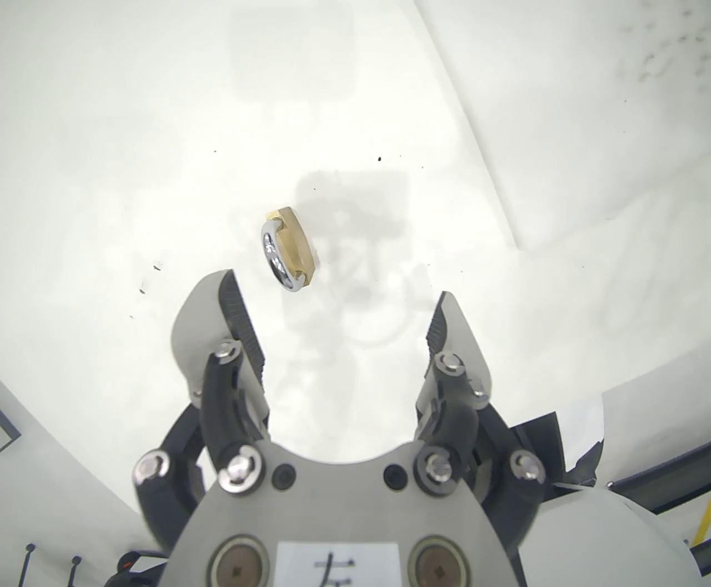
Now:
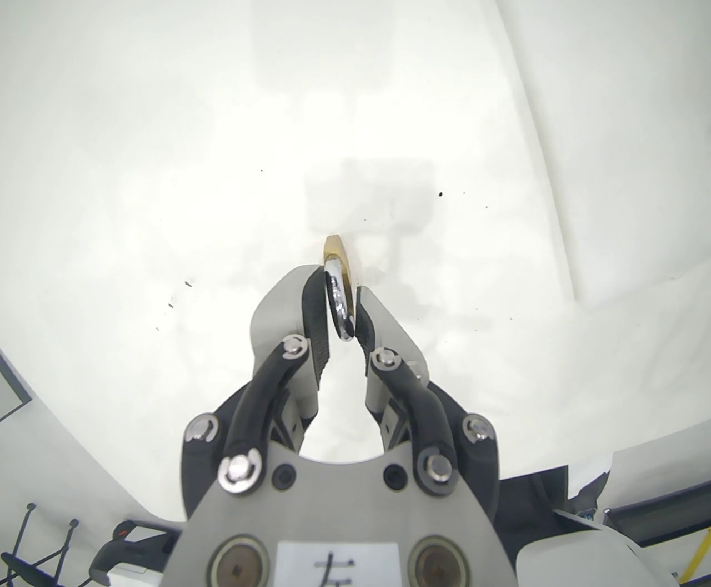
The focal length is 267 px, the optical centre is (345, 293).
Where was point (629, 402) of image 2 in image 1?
[590, 346]
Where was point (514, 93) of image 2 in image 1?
[431, 62]
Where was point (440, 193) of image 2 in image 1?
[379, 159]
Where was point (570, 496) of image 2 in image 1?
[567, 468]
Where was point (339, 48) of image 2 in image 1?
[273, 37]
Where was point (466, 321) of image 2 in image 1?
[421, 278]
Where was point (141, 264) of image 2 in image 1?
[111, 254]
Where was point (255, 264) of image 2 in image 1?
[219, 243]
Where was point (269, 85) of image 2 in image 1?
[215, 75]
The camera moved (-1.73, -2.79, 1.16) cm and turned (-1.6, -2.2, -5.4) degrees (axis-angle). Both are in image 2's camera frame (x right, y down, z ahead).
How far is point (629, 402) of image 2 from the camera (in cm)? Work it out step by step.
In image 1: (590, 346)
Lens distortion: too large to triangulate
Depth ≈ 18.8 cm
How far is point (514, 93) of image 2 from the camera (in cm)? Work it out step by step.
In image 1: (431, 62)
Lens distortion: too large to triangulate
Depth ≈ 12.1 cm
